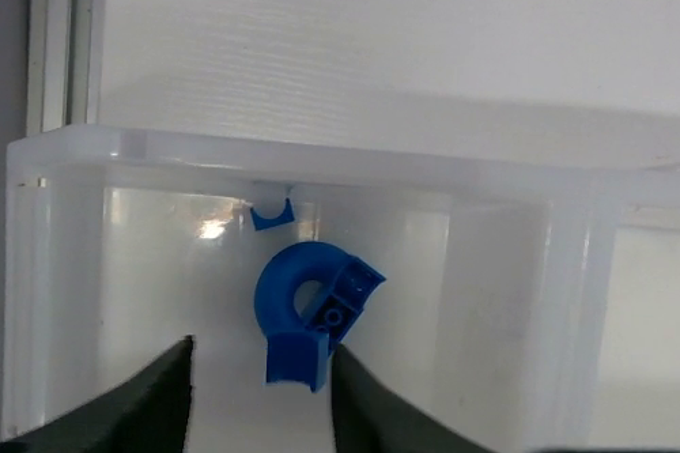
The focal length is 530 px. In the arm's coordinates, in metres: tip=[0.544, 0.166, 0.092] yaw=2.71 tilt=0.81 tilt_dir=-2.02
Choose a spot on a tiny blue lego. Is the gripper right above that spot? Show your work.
Tiny blue lego: at (302, 339)
Going straight down, the gripper lands at: (264, 322)
Offset right in the picture ≈ 0.014 m
Offset up in the picture ≈ -0.004 m
Picture right, in the arm's axes = (cos(yaw), sin(yaw)) = (cos(2.71), sin(2.71)) = (-0.908, 0.418)
Picture up, in the arm's axes = (-sin(yaw), cos(yaw)) = (-0.418, -0.908)
Move = offset right × picture right + offset up × picture up = 0.014 × (-0.908, 0.418) + (-0.004) × (-0.418, -0.908) = (-0.011, 0.009) m
Target = tip + move = (0.544, 0.166) + (-0.011, 0.009) = (0.533, 0.175) m
Distance to move = √((-0.011)² + 0.009²) = 0.014 m
Lined up (within 0.02 m)? 0.014 < 0.02, so yes
